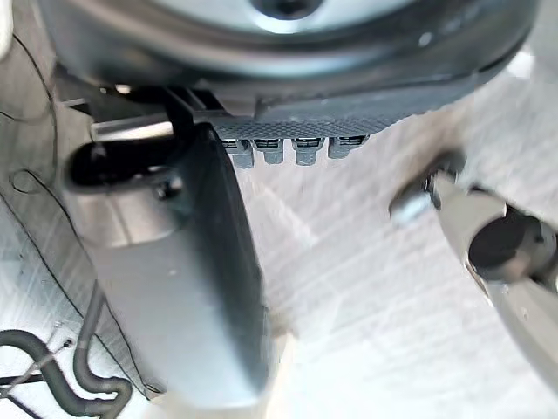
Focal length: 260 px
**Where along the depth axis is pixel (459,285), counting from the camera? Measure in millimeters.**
718

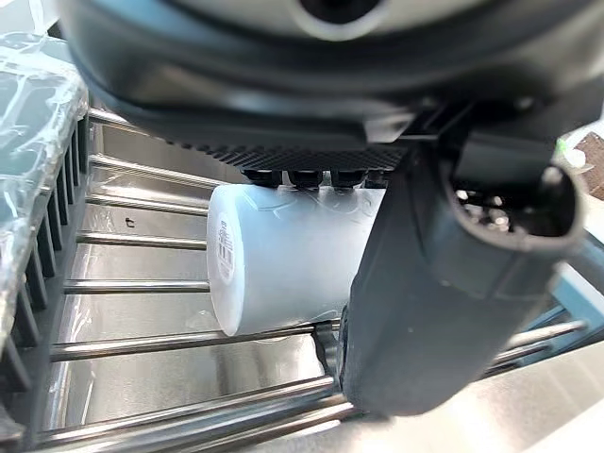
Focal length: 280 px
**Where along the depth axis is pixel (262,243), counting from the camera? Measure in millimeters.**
96

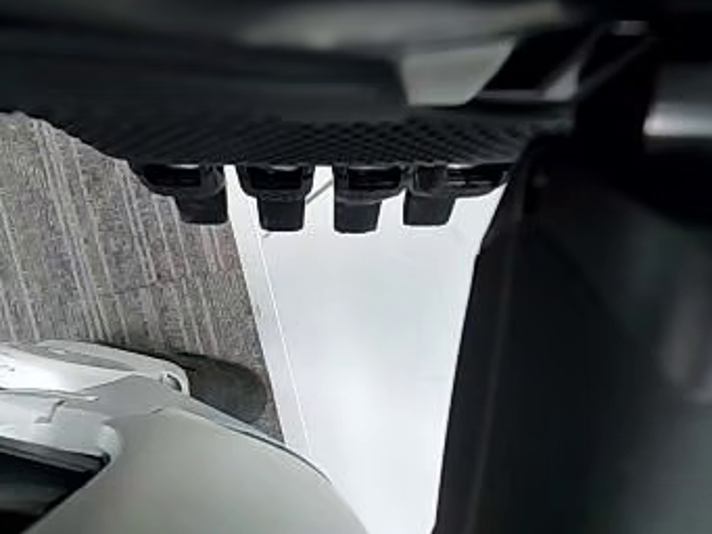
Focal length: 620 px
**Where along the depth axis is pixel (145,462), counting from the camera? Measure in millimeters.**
76

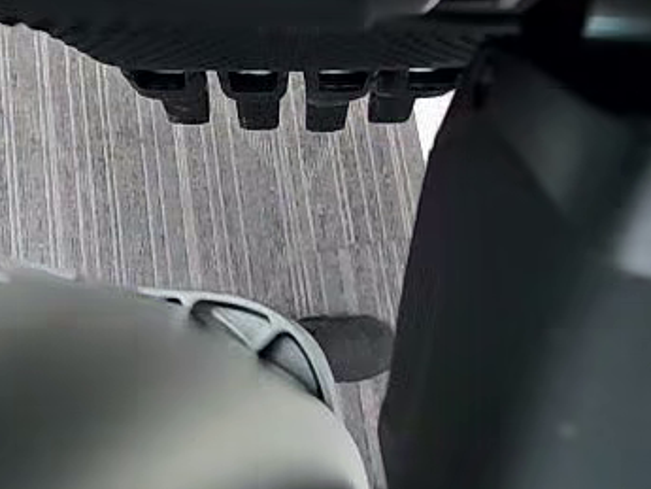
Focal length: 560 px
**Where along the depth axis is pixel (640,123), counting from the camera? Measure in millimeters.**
39

